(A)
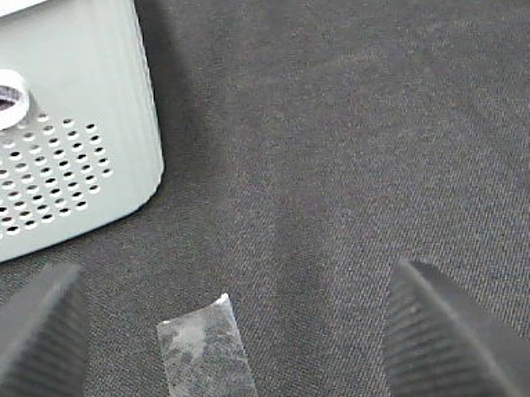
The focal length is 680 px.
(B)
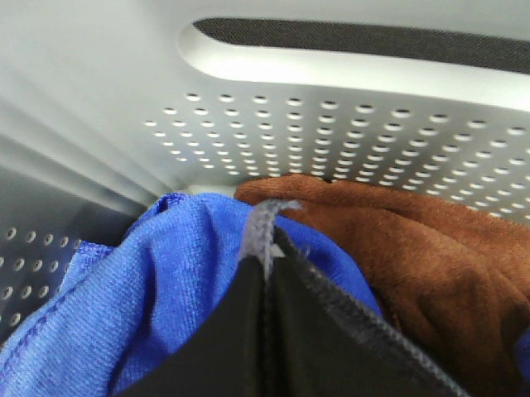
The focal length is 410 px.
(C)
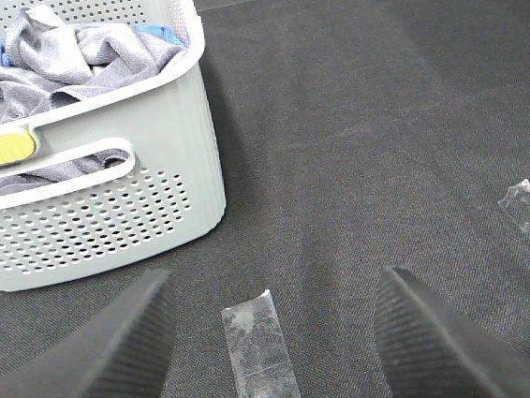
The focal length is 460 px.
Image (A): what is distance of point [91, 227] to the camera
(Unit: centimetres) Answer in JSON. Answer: {"result_cm": 42.7}
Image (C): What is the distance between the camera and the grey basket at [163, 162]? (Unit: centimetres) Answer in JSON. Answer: {"result_cm": 34.5}
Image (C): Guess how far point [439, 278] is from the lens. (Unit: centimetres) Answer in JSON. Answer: {"result_cm": 39.5}
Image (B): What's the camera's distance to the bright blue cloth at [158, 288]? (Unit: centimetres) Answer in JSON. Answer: {"result_cm": 14.1}
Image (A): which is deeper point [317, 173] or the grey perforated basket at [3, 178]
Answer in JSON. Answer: {"result": "point [317, 173]"}
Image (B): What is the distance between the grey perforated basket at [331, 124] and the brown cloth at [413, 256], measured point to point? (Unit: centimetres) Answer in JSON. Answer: {"result_cm": 8.0}
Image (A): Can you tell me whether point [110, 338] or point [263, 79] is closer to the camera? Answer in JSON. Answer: {"result": "point [110, 338]"}
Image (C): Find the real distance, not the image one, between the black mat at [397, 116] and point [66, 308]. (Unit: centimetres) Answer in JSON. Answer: {"result_cm": 39.0}
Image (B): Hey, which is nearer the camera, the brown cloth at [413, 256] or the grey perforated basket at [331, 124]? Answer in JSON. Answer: {"result": "grey perforated basket"}
